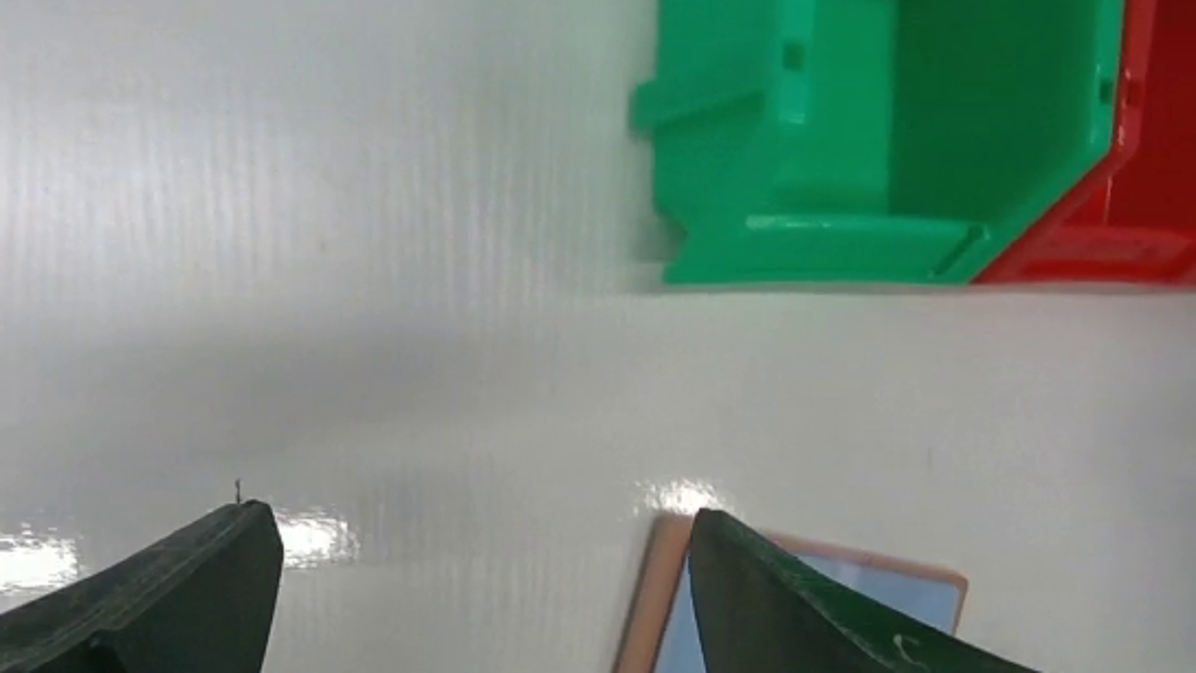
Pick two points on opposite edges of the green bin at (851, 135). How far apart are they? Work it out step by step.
True size: about 13.7 cm
Opposite edges: (643, 86), (1115, 86)
Apparent size = 1115 - 643 = 472 px
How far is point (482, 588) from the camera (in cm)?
28.6
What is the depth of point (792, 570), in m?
0.109
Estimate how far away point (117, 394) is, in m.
0.239
